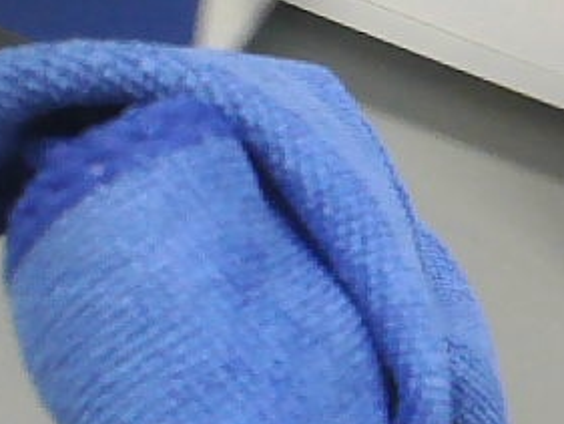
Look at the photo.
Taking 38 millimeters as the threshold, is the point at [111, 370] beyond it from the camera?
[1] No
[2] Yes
[2] Yes
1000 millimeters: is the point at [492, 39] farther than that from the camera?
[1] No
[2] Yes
[2] Yes
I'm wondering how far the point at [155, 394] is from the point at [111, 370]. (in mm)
5 millimeters
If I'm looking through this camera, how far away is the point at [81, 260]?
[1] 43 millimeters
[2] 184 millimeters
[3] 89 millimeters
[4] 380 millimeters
[3] 89 millimeters
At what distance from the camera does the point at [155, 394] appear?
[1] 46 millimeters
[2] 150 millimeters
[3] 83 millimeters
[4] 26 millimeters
[3] 83 millimeters
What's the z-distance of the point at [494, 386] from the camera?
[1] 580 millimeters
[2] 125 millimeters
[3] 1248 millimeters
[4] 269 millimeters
[2] 125 millimeters
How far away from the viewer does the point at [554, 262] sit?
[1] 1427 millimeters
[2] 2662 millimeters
[1] 1427 millimeters
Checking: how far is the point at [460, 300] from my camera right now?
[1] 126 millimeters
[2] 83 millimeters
[1] 126 millimeters
